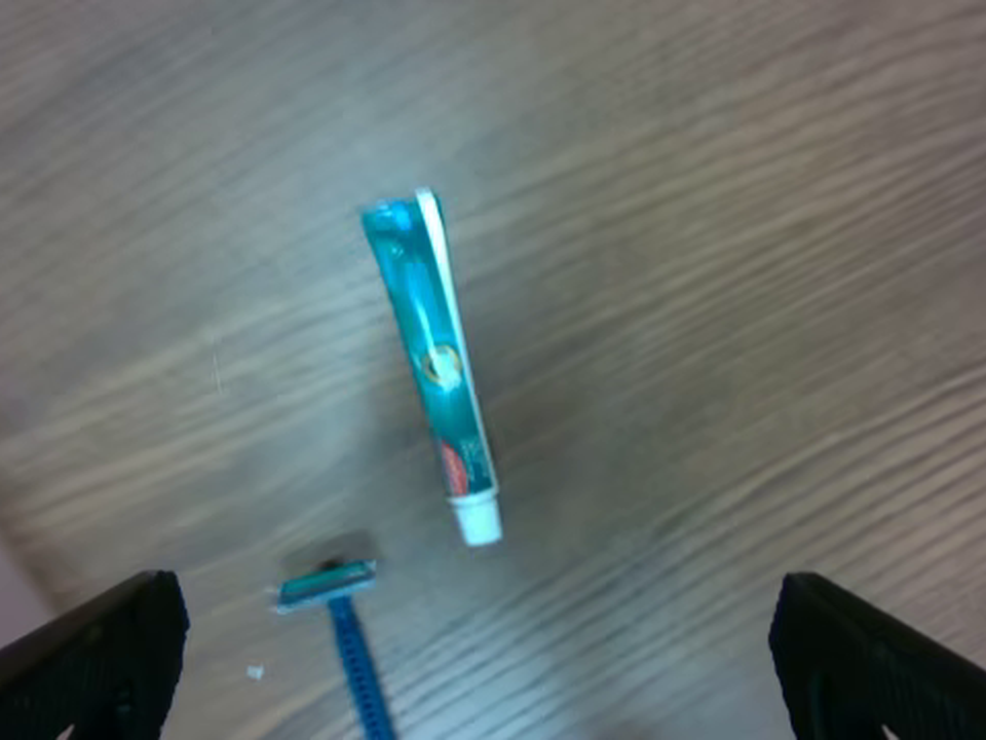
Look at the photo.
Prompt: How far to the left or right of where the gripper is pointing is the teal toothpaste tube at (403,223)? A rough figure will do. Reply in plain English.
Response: Probably 0.03 m to the left.

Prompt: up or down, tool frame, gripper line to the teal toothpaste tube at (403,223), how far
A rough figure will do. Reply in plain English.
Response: Roughly 0.01 m up.

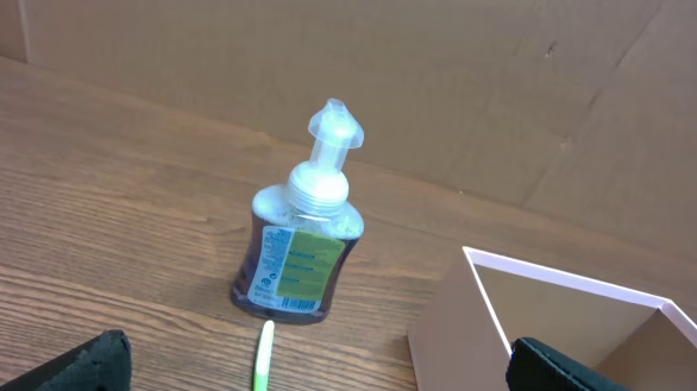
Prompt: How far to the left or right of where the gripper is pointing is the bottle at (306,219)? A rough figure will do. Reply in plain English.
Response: Probably 0.01 m to the left.

